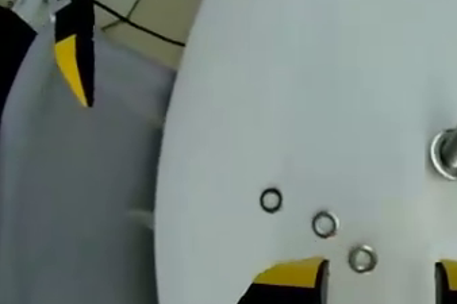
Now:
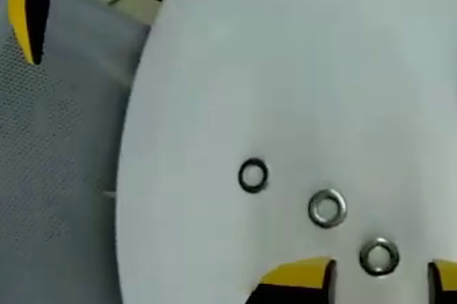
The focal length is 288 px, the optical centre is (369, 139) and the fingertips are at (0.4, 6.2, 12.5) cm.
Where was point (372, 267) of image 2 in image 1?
[357, 266]
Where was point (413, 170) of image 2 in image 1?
[388, 197]
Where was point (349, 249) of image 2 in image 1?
[340, 252]
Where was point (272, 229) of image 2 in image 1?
[287, 240]
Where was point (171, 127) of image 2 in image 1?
[202, 162]
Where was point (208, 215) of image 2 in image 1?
[236, 229]
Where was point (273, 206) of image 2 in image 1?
[287, 223]
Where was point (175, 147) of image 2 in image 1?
[206, 178]
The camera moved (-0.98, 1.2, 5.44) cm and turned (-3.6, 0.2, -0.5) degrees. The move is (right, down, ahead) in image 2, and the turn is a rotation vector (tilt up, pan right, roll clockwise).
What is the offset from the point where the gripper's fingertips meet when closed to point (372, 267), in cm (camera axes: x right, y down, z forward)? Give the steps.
Same point in image 1: (357, 266)
Lens distortion: too large to triangulate
Estimated depth ≈ 12.8 cm
Right of the camera ≈ 0.2 cm
Down from the camera ≈ 6.1 cm
From the fingertips = (right, down, depth) − fingertips = (0.2, 6.1, 12.8) − (0.4, 6.2, 12.5) = (-0.2, -0.1, 0.3) cm
Would the fingertips close on that exact spot? yes
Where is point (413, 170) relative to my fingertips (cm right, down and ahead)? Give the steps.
Same point in image 1: (388, 197)
Lens distortion: small
With the camera's turn undone = (388, 197) rotated by (3.6, -0.2, 0.5) degrees = (386, 179)
Parallax in x = 386 − 413 = -27 px
Pixels from centre = 386 − 369 = 17 px
Depth = (focal length × move right − pixels from centre × move ahead) / parallax = (288 × (-0.98) − 17 × 5.44) / (-27) = (-282.24 − 92.48) / (-27) = -374.72 / (-27) = 13.9 cm
Right of the camera = (x − centre x) × depth / focal length = (413 − 369) × 13.9 / 288 = 2.1 cm
Down from the camera = (y − centre y) × depth / focal length = (170 − 139) × 13.9 / 288 = 1.5 cm
From the fingertips = (right, down, depth) − fingertips = (2.1, 1.5, 13.9) − (0.4, 6.2, 12.5) = (1.7, -4.7, 1.4) cm
Would the fingertips close on that exact spot? no
